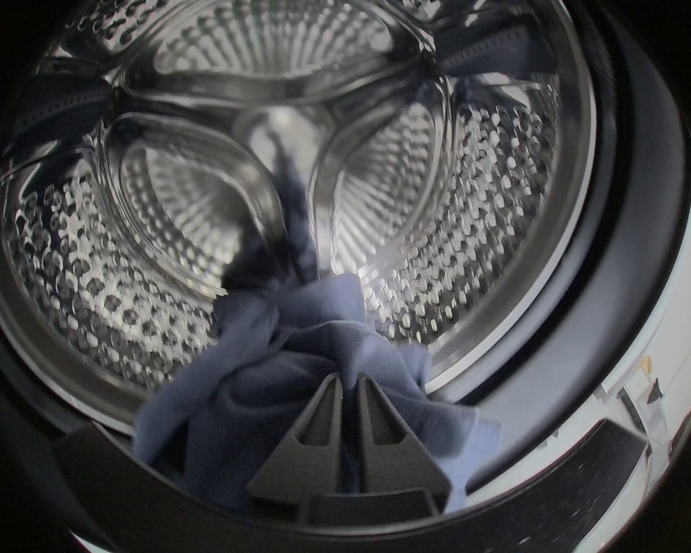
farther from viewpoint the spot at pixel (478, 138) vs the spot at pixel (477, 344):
spot at pixel (478, 138)
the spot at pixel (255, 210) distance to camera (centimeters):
20
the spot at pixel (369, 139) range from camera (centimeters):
20
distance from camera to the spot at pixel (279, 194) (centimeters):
20
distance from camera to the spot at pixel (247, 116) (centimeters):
14
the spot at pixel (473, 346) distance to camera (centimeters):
11
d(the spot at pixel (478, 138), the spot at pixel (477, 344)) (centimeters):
25
